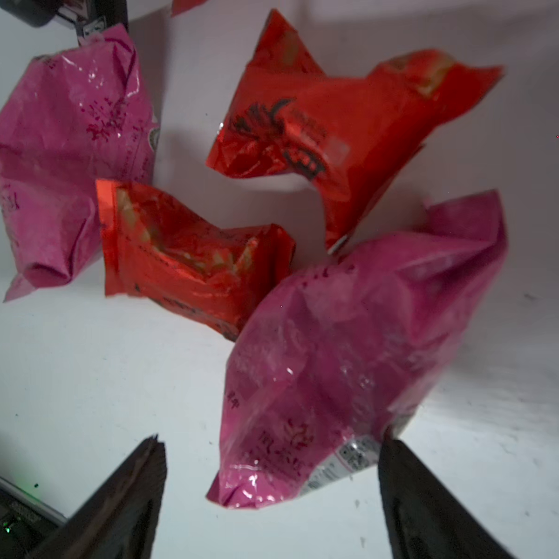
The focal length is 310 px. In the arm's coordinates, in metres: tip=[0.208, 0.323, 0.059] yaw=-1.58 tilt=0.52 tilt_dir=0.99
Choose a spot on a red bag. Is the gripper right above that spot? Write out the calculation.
Red bag: at (342, 131)
Going straight down, the gripper lands at: (317, 375)
Error right in the picture ≈ 0.015 m
Error up in the picture ≈ 0.088 m
Picture right, in the arm's axes = (cos(yaw), sin(yaw)) = (cos(-1.58), sin(-1.58)) = (-0.009, -1.000)
Picture up, in the arm's axes = (-sin(yaw), cos(yaw)) = (1.000, -0.009)
Move = error right × picture right + error up × picture up = 0.015 × (-0.009, -1.000) + 0.088 × (1.000, -0.009) = (0.088, -0.016) m
New position = tip + move = (0.208, 0.323) + (0.088, -0.016) = (0.296, 0.307) m
Length of the move = √(0.088² + (-0.016)²) = 0.089 m
Lined up (within 0.02 m)? 0.089 ≥ 0.02, so no
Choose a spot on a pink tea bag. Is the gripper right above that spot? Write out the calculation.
Pink tea bag: at (72, 131)
Going straight down, the gripper lands at: (317, 375)
Error right in the picture ≈ -0.105 m
Error up in the picture ≈ 0.101 m
Picture right, in the arm's axes = (cos(yaw), sin(yaw)) = (cos(-1.58), sin(-1.58)) = (-0.009, -1.000)
Picture up, in the arm's axes = (-sin(yaw), cos(yaw)) = (1.000, -0.009)
Move = error right × picture right + error up × picture up = -0.105 × (-0.009, -1.000) + 0.101 × (1.000, -0.009) = (0.102, 0.104) m
New position = tip + move = (0.208, 0.323) + (0.102, 0.104) = (0.310, 0.427) m
Length of the move = √(0.102² + 0.104²) = 0.146 m
Lined up (within 0.02 m)? 0.146 ≥ 0.02, so no
